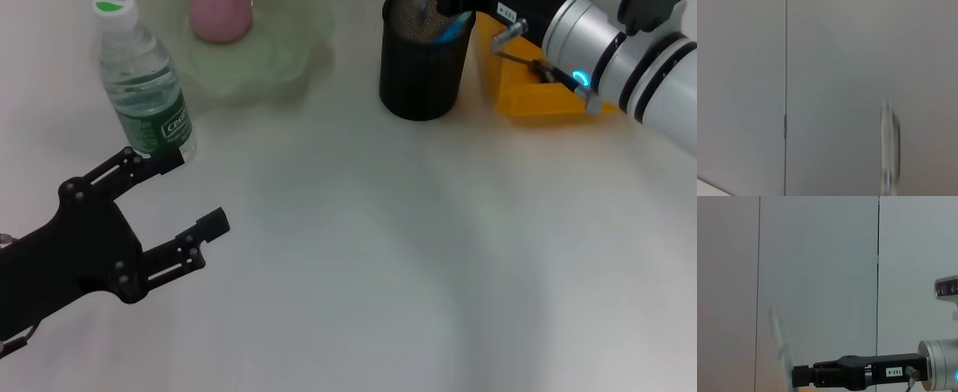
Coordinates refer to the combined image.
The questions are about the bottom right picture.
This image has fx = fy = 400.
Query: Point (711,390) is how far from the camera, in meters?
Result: That's 0.559 m.
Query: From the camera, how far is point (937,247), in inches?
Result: Point (937,247) sits about 35.6 in away.
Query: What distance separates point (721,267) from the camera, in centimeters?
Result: 58.2 cm, roughly.
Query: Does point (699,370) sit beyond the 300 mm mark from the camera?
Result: yes
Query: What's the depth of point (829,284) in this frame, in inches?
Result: That's 32.0 in.
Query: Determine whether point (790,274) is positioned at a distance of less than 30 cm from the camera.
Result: no
